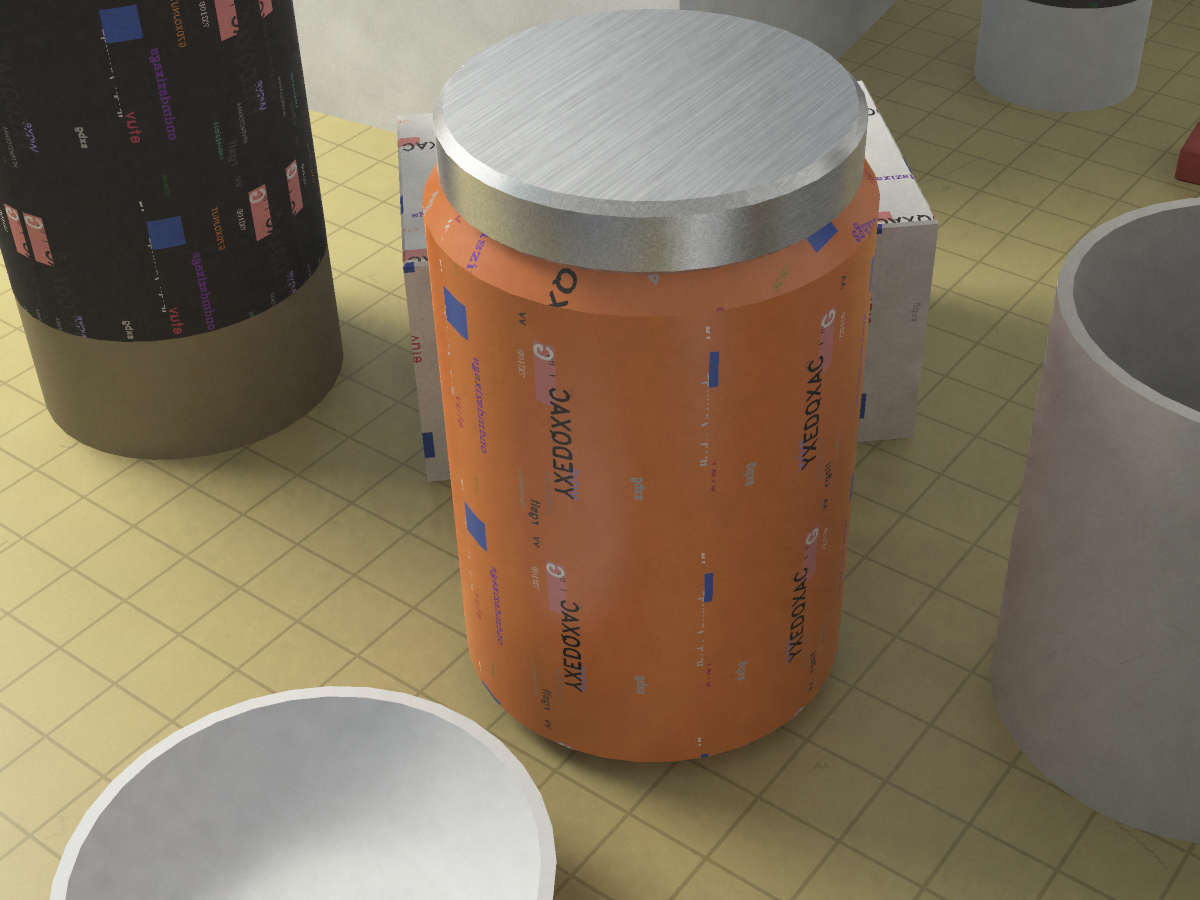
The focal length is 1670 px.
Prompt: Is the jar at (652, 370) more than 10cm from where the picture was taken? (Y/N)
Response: Y

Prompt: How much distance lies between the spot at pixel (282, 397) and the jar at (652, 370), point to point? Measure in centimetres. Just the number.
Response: 19.4

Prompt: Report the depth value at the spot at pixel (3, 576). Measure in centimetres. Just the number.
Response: 42.8

